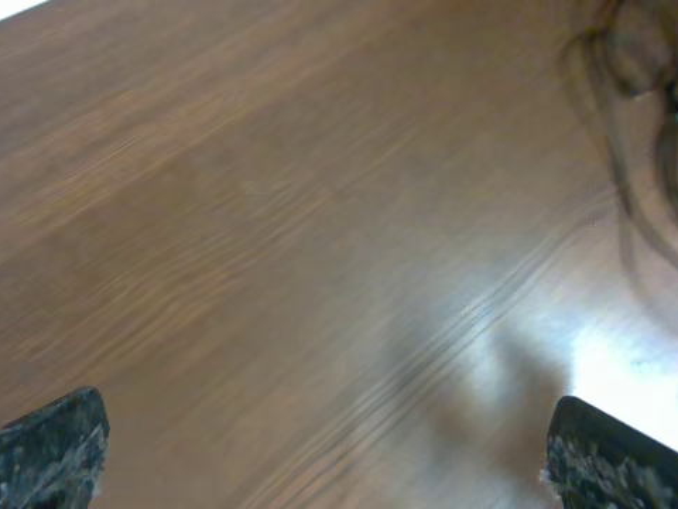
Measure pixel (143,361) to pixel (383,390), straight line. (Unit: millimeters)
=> around 185 millimeters
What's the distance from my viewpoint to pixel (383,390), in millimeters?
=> around 372 millimeters
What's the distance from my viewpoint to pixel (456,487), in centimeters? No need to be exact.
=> around 38 centimeters
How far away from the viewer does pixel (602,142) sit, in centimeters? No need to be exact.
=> around 49 centimeters
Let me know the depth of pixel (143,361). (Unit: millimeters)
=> around 323 millimeters
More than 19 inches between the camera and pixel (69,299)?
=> no
